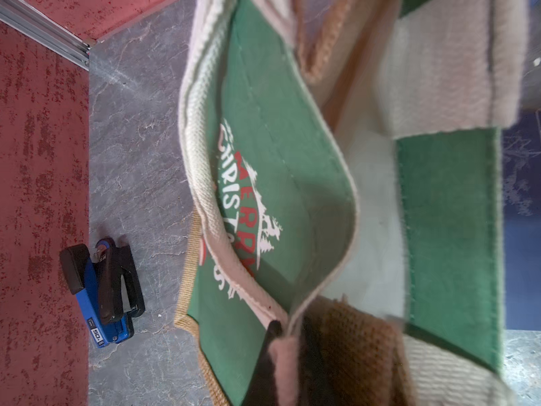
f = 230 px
- Determine the distance from pixel (35, 299) to pixel (540, 141). [centimeters] Roughly is fine. Number only.
= 70
- Determine the distance from pixel (170, 258) to pixel (205, 92). [centimeters] Roughly is fine. Number only.
= 28
- Determine the distance from pixel (538, 63) to pixel (101, 259). [centimeters] Roughly is fine. Number only.
= 58
